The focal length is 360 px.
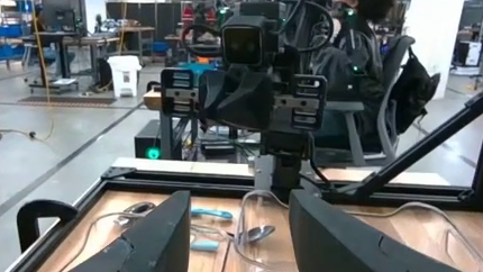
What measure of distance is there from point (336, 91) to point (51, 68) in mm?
4939

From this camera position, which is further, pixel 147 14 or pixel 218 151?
pixel 147 14

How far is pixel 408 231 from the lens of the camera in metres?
0.629

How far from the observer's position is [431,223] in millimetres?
661

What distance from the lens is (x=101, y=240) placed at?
1.828 ft

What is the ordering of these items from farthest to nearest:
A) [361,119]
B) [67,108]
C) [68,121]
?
[67,108], [68,121], [361,119]

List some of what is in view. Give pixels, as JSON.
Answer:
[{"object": "person", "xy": [359, 17]}]

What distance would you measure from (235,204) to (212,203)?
0.044 m

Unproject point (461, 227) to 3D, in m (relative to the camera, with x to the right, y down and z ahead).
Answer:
(0.376, 0.158, 0.652)

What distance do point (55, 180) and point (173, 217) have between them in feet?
9.737

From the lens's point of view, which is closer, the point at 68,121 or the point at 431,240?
the point at 431,240

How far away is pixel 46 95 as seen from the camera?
5.043 meters

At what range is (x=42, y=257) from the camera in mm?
496

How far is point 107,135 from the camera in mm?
3705

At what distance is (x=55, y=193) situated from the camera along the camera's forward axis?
247.5cm

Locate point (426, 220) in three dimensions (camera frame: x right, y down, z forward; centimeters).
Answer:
(32.6, 15.1, 66.9)

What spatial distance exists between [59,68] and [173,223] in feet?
19.168

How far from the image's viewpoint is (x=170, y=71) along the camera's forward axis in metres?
0.414
